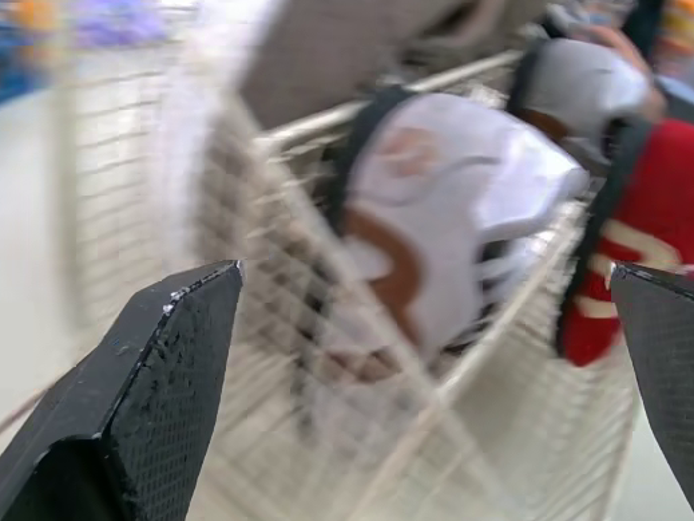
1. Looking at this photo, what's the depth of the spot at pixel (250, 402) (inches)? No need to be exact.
Approximately 11in
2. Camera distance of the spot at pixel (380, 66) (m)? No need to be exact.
Approximately 0.18m
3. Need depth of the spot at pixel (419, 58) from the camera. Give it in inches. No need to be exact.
Approximately 8in
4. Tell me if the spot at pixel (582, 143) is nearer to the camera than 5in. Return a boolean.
False
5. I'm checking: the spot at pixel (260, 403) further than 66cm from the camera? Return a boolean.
False
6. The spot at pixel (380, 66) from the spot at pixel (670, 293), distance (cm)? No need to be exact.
Approximately 13cm
